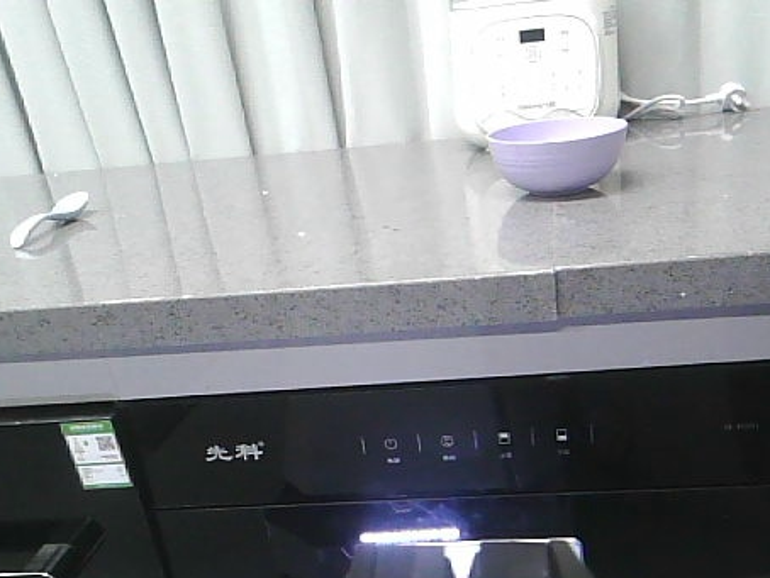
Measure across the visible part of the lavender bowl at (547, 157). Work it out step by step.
Real size ~ 11.7 cm
Endpoints: (495, 161), (620, 153)
Apparent size = sqrt((620 - 495)**2 + (161 - 153)**2) = 125 px
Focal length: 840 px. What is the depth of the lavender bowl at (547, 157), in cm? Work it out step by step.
Distance = focal length * real size / apparent size = 840 * 11.7 / 125 = 78.6 cm
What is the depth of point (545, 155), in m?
0.758
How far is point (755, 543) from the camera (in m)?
0.699
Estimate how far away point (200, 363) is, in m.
0.677
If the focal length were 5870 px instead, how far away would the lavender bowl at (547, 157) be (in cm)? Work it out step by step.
Distance = focal length * real size / apparent size = 5870 * 11.7 / 125 = 549.4 cm
